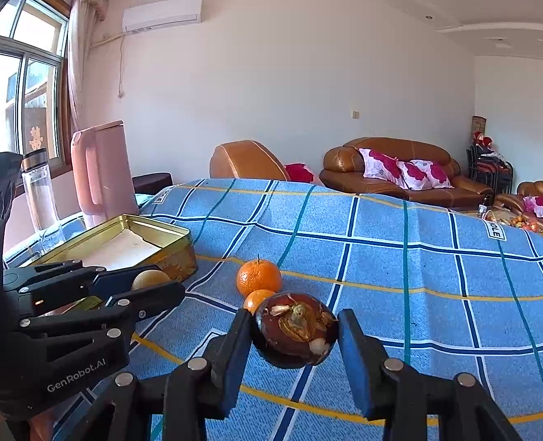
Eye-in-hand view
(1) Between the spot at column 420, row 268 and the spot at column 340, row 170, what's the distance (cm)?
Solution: 230.8 centimeters
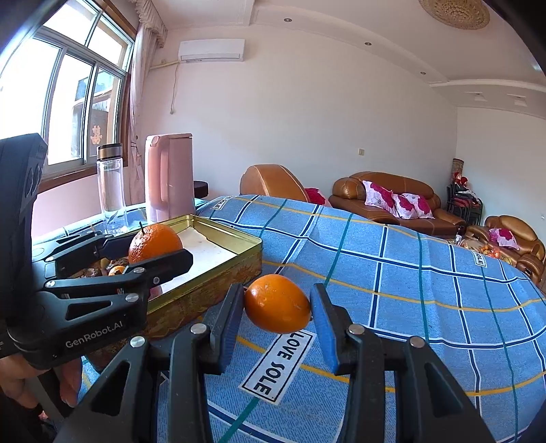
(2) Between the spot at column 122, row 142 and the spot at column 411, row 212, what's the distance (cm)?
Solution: 341.4 centimeters
